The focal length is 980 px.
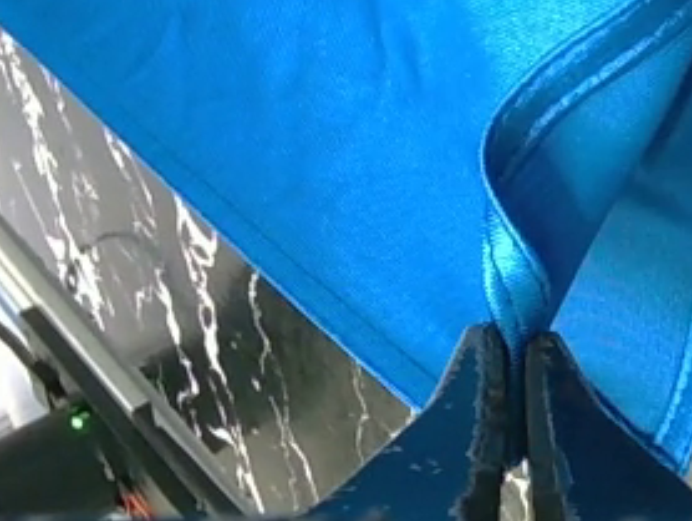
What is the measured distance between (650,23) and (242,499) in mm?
330

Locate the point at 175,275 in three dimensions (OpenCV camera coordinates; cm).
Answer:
(-5.9, 0.5, 36.6)

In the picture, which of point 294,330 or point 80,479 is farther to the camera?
point 80,479

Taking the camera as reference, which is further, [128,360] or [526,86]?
[128,360]

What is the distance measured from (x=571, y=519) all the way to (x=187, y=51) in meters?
0.199

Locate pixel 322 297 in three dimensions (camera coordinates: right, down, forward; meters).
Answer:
(-0.005, 0.009, 0.245)

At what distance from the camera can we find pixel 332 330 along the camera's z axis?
0.811 ft

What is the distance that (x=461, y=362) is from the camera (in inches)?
4.92

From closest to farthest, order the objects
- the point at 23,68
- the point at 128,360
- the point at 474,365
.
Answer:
the point at 474,365
the point at 23,68
the point at 128,360

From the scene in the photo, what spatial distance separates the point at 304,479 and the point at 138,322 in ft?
0.418

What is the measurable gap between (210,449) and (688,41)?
13.25 inches

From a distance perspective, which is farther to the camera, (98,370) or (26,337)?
(26,337)

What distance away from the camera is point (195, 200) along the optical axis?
0.914 feet

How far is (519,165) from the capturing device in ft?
0.458

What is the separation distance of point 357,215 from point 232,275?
106 mm

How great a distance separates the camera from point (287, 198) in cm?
24.0

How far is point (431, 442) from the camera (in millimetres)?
97

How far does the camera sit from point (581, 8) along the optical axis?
0.140 meters

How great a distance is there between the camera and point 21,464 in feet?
1.689

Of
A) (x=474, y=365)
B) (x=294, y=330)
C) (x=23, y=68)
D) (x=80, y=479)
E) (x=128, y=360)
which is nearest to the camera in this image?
(x=474, y=365)

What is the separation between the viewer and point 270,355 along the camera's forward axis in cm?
32.0

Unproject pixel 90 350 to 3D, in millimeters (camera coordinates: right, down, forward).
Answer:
(-130, 46, 542)

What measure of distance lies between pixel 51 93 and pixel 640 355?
29.9 centimetres
